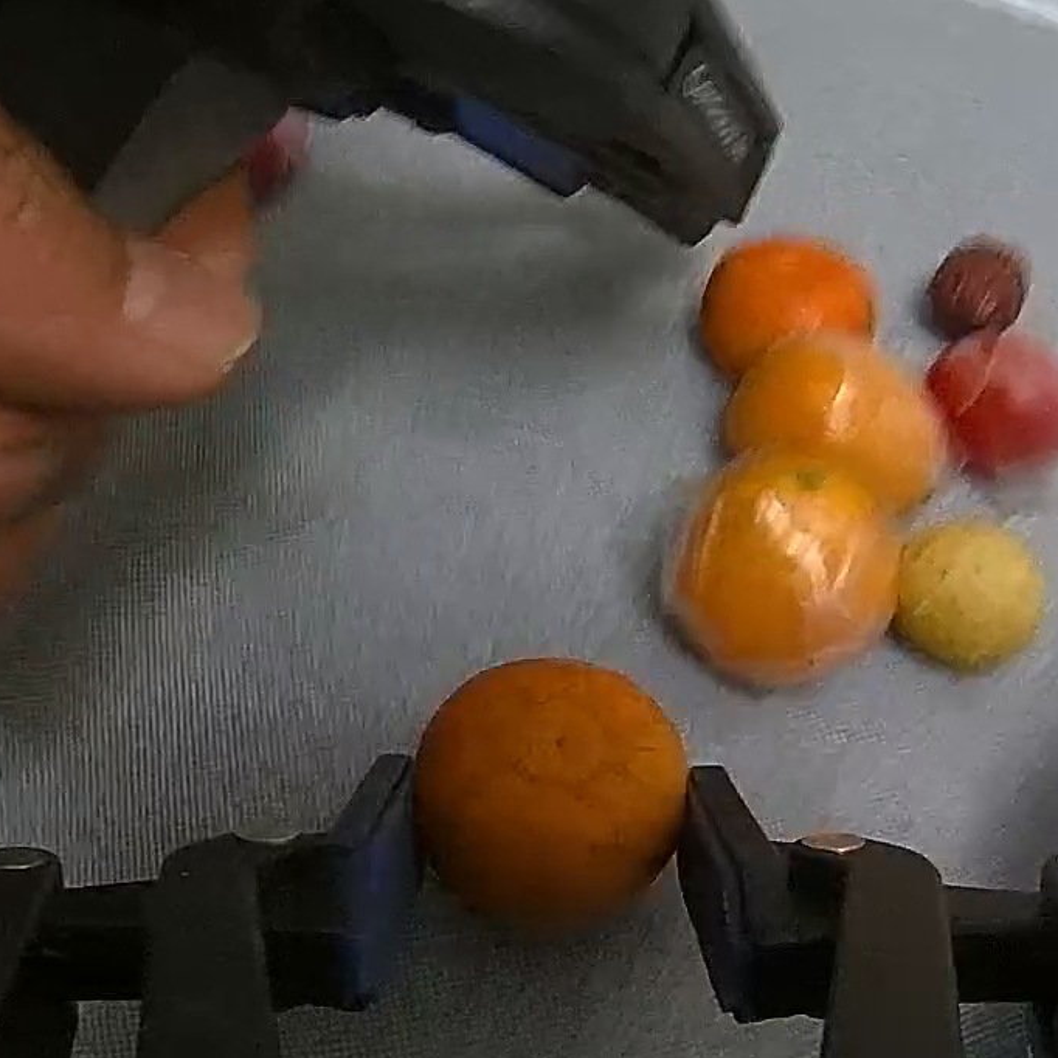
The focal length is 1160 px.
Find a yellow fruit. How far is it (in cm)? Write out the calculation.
Location: (971, 593)
Edge pixels: (966, 667), (977, 520)
Size in pixels = sqrt((977 - 966)^2 + (667 - 520)^2) = 147 px
Physical size ≈ 2.6 cm
Distance = focal length * physical size / size in pixels = 1160 * 2.6 / 147 = 20.5 cm
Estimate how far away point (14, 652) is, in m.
0.197
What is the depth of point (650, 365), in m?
0.245
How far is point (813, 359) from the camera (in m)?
0.208
